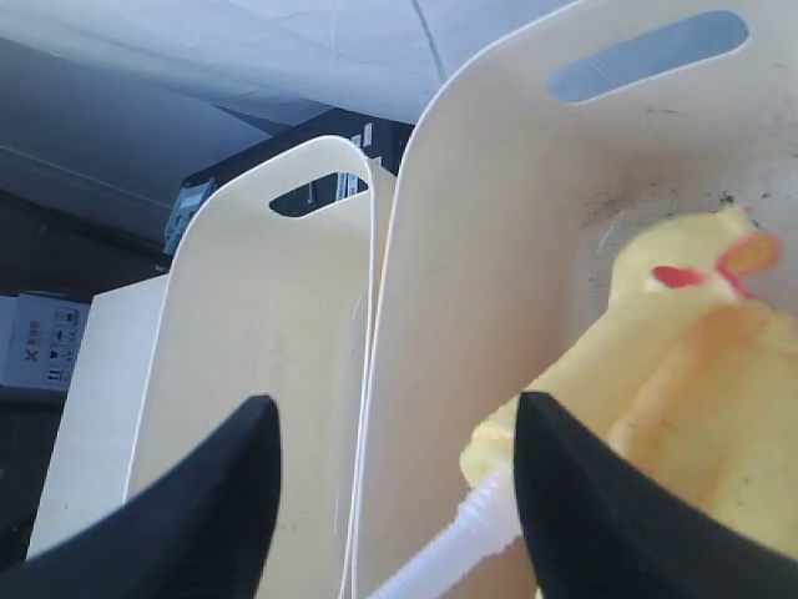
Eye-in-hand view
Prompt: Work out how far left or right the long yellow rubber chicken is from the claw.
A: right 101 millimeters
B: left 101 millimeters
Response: A: right 101 millimeters

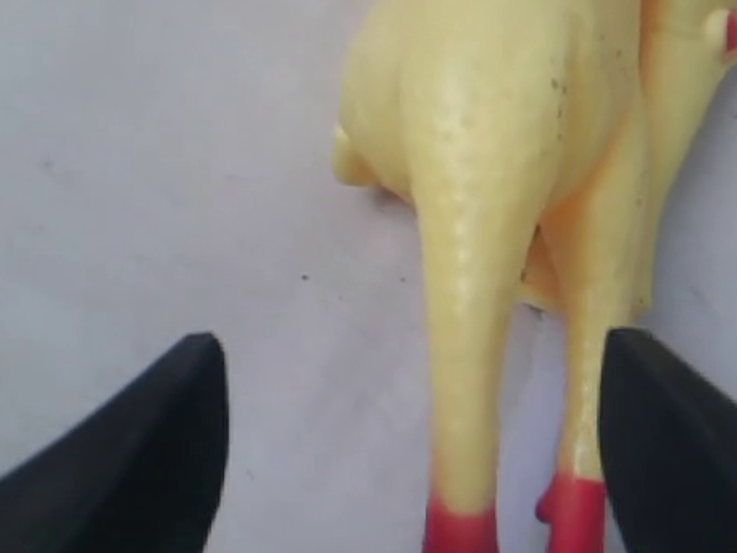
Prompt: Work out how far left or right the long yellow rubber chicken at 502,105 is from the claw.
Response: Right 19 millimeters.

